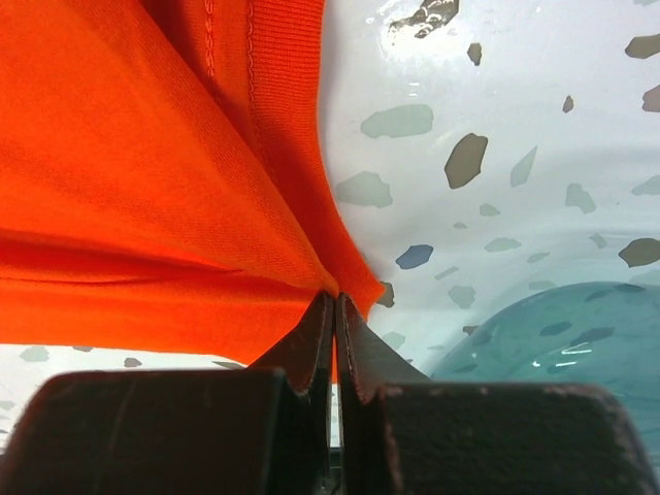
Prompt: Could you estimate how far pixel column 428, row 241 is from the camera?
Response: 15.7 centimetres

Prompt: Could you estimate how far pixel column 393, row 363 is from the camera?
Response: 8.4 centimetres

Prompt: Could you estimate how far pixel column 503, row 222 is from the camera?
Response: 15.1 centimetres

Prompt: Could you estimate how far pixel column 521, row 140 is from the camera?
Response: 12.5 centimetres

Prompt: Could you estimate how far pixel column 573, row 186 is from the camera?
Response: 14.0 centimetres

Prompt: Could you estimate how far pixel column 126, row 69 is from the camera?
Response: 9.7 centimetres

